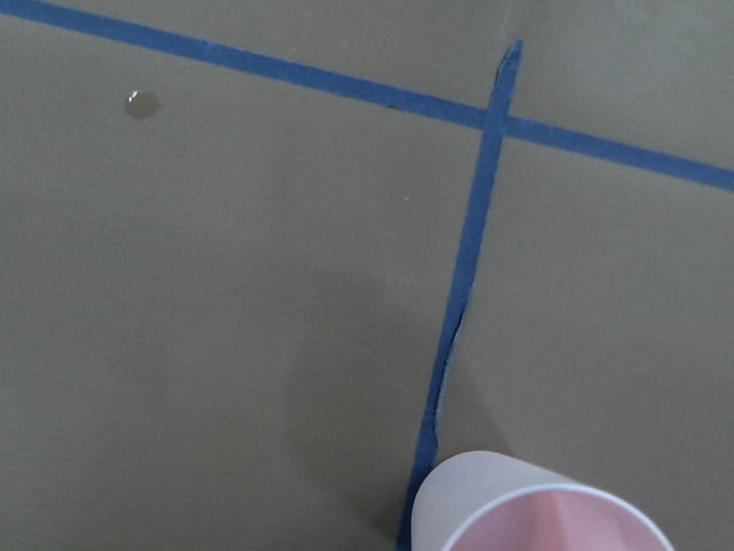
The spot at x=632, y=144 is 0 inches above the table.
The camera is 9 inches above the table.
